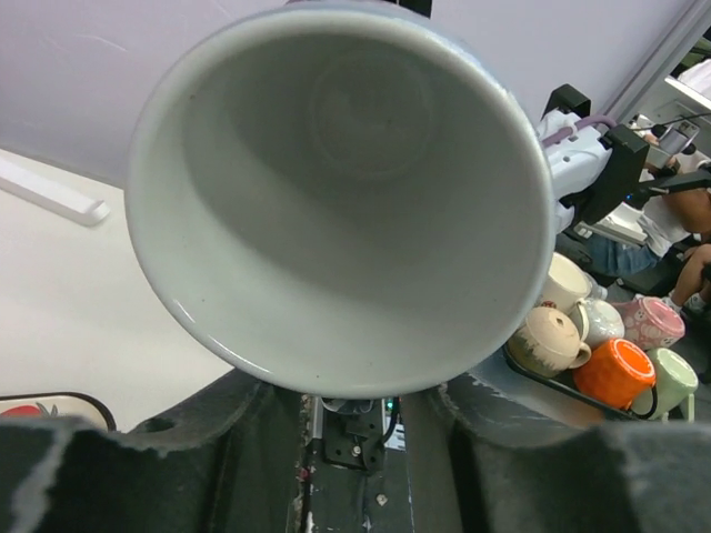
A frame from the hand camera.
Should the operator aim the camera further right or left to frame the pink cup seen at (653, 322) in the middle? Answer: right
Scanning sideways across the image, starting from which edge, left or right, would the mug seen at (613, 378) turn up sooner? Answer: right
